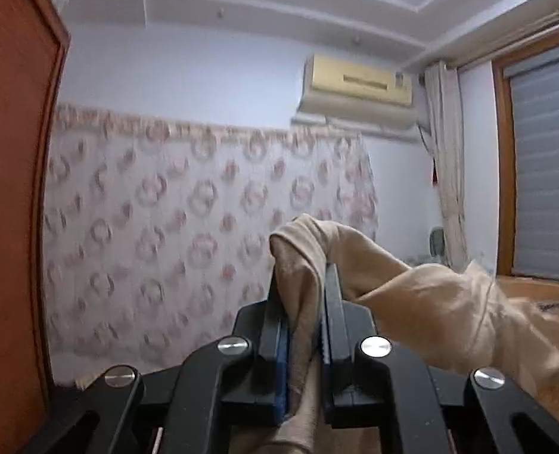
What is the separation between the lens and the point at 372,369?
0.245ft

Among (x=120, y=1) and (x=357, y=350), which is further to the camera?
(x=120, y=1)

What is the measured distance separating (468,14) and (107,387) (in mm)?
2483

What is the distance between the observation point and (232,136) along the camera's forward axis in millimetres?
2190

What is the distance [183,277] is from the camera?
2.13m

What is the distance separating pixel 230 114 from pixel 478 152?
1642mm

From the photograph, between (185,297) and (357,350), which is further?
(185,297)

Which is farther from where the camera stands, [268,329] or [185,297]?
[185,297]

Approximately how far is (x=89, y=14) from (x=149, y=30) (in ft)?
1.42

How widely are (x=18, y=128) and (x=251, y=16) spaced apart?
5.451 feet

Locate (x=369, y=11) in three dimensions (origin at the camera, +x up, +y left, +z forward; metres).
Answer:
(1.333, -0.550, 1.952)

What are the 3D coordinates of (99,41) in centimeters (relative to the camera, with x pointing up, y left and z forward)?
(114.5, 118.1, 193.8)

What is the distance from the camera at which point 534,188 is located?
1.77 m

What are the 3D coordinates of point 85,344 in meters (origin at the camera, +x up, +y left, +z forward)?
(-0.742, 1.186, 1.951)

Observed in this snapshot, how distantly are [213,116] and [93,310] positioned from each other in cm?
139.0

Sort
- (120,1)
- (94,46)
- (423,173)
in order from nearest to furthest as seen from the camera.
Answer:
(120,1) < (94,46) < (423,173)

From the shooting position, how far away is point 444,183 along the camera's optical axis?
2.33 m

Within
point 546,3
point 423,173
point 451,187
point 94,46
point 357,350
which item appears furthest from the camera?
point 423,173

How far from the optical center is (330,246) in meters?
0.13

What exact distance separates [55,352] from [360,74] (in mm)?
2665

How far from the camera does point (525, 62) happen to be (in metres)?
1.72

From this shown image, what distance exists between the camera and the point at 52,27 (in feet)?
2.76

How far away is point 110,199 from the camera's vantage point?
198.9cm
